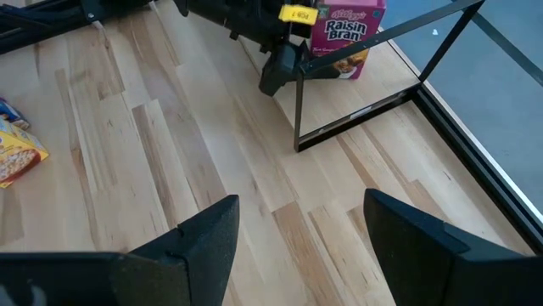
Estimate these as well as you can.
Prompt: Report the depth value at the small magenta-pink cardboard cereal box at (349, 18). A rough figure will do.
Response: It's 29 centimetres away.

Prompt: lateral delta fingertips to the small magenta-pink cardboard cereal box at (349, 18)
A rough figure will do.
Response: Close to 7 centimetres to the right.

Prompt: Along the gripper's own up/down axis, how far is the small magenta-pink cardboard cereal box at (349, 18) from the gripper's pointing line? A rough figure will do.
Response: I'd say 9 centimetres up.

